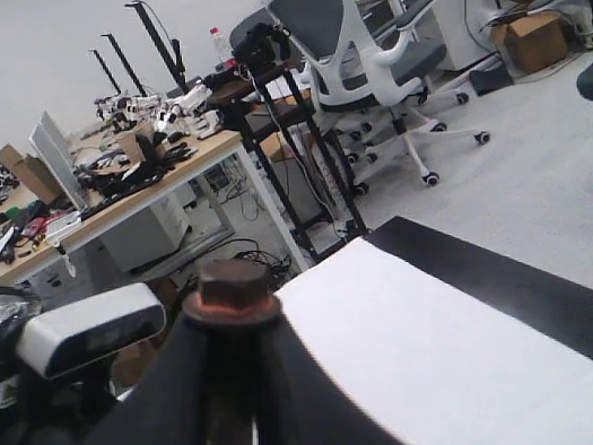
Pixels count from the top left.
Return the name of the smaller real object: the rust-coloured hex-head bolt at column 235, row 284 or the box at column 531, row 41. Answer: rust-coloured hex-head bolt
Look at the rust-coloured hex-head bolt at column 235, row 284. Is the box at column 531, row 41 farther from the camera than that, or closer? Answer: farther
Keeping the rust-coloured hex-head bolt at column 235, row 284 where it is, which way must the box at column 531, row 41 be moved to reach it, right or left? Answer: left
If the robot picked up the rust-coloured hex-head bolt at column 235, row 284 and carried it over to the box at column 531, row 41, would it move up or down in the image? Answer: up
